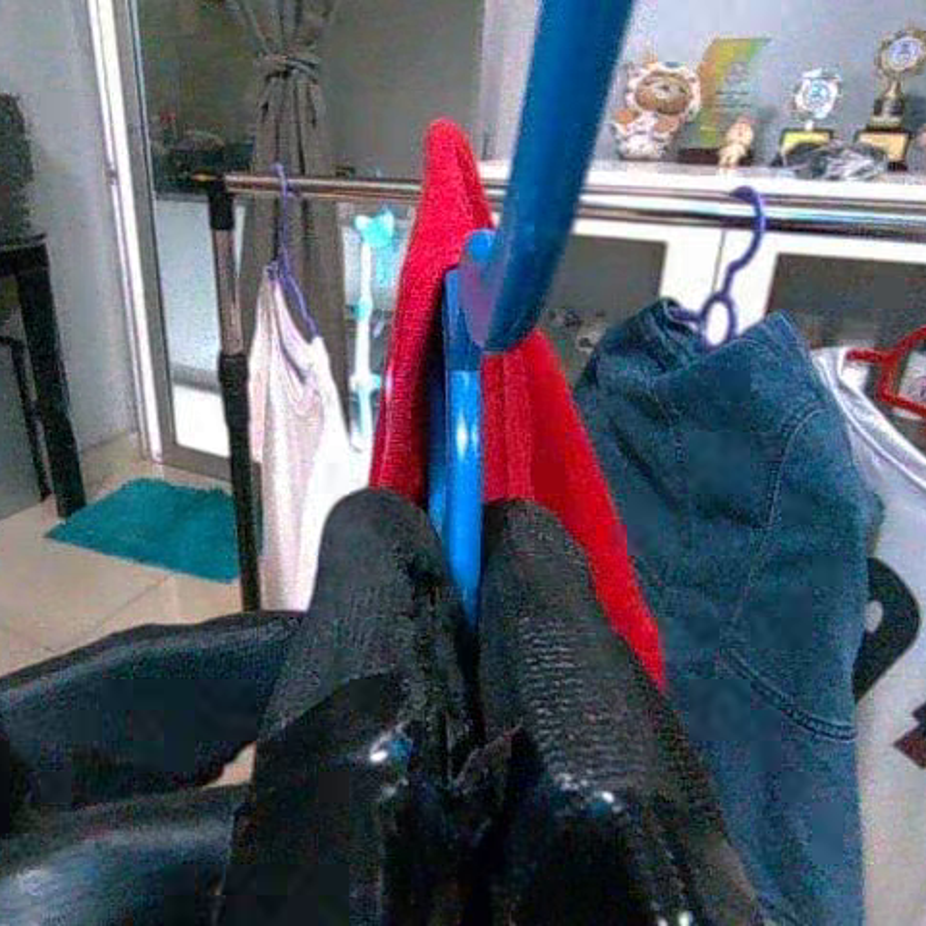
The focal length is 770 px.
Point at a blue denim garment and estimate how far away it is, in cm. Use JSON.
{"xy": [747, 502], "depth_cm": 45.5}
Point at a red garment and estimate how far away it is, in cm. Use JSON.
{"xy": [519, 438], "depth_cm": 13.5}
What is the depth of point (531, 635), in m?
0.067
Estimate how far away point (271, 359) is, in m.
0.735
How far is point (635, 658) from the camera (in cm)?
6.7
